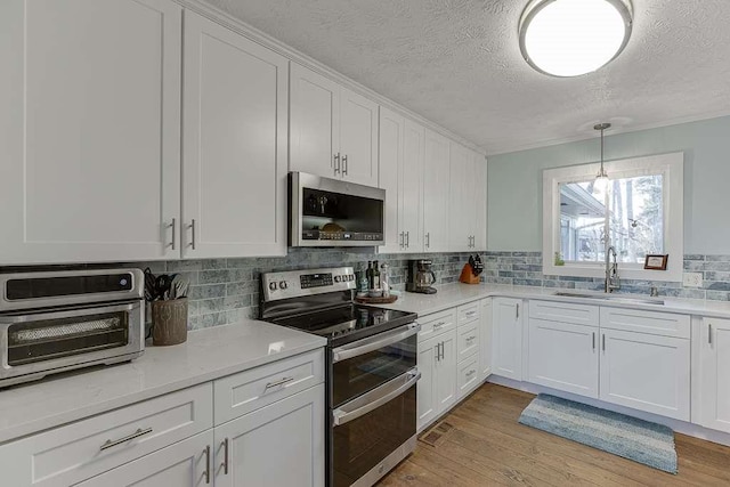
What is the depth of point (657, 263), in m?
2.96
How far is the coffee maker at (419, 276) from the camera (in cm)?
313.9
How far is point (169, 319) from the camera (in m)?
1.54
